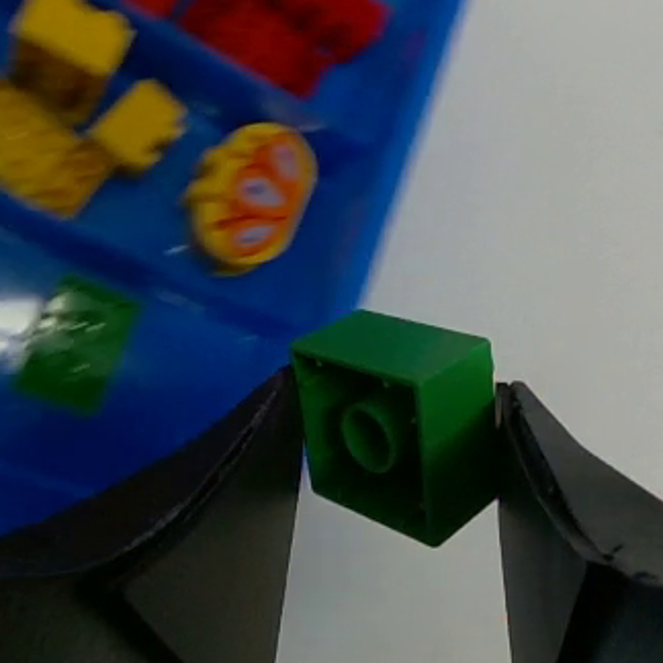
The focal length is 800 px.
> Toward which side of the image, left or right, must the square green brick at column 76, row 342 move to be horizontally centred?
Right.
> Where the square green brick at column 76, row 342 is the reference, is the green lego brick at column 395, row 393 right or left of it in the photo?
Right.
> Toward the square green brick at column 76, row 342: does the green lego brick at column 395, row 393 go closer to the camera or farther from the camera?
Farther.
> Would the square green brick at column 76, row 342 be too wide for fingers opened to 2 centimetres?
Yes.
